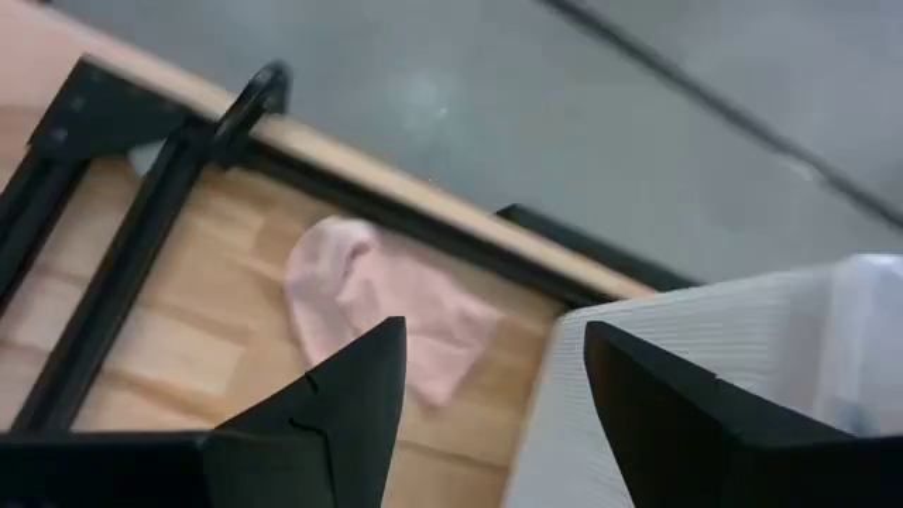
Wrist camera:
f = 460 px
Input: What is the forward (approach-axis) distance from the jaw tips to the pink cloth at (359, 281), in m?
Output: That'd be 0.199 m.
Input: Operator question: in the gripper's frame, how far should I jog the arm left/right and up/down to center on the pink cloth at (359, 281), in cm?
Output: Move 7.8 cm to the left and 7.0 cm down.
